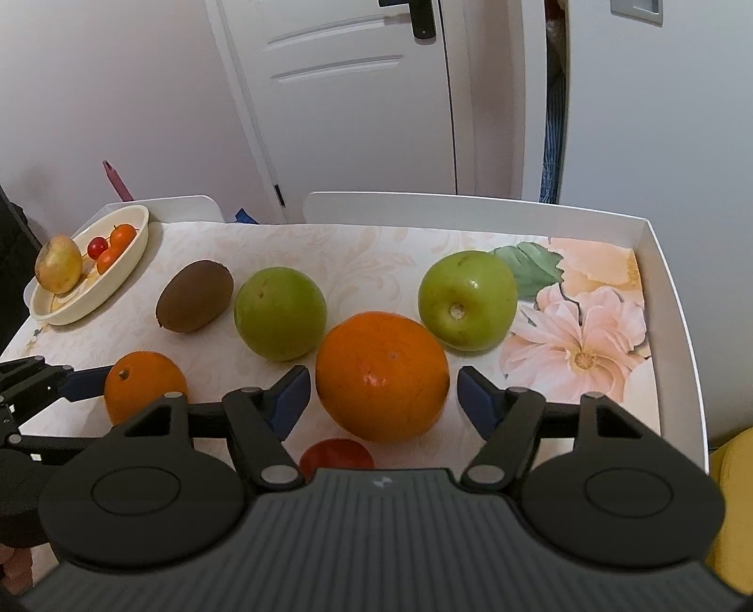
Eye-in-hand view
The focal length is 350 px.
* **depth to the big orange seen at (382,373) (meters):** 0.119
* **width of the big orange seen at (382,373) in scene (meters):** 0.051
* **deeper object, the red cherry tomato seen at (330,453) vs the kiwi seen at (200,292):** kiwi
